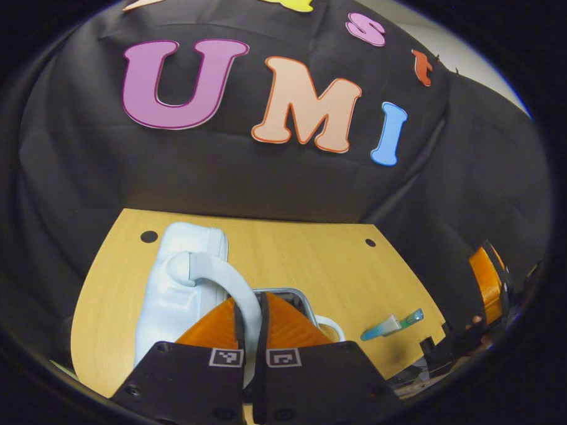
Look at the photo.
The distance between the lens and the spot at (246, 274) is 49.3cm.
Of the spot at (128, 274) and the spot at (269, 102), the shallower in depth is the spot at (128, 274).
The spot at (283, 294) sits 41.0cm from the camera.
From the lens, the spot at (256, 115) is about 45.9cm away.
